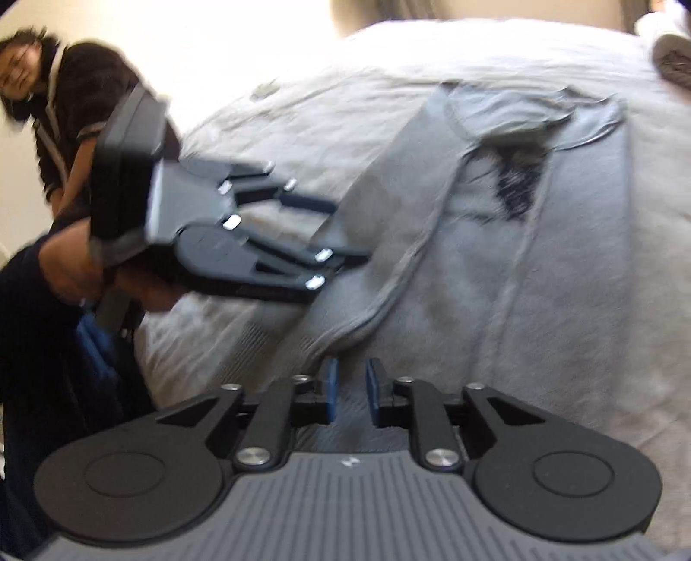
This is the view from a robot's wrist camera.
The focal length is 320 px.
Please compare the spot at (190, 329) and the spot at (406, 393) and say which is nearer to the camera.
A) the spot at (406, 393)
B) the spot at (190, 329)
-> A
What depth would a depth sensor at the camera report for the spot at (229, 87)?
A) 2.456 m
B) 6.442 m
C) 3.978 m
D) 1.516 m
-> D
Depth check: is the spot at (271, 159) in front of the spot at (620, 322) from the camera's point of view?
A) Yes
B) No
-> B
